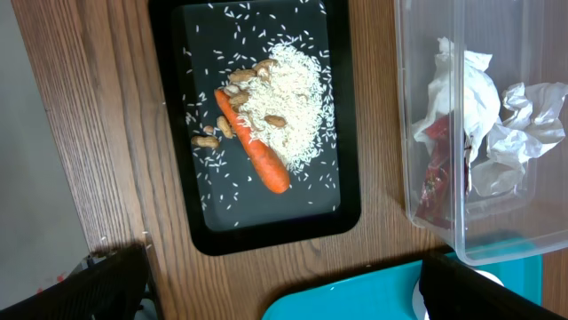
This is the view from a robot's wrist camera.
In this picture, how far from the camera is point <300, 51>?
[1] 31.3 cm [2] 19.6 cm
[1] 31.3 cm

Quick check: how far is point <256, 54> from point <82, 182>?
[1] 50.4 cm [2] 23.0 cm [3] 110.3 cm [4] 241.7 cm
[2] 23.0 cm

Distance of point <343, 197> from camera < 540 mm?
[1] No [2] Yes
[2] Yes

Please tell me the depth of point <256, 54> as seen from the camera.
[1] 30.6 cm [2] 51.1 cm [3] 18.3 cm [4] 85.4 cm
[1] 30.6 cm

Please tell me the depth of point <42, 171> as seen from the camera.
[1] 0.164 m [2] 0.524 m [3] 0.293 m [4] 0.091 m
[3] 0.293 m

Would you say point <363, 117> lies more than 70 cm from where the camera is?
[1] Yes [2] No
[2] No

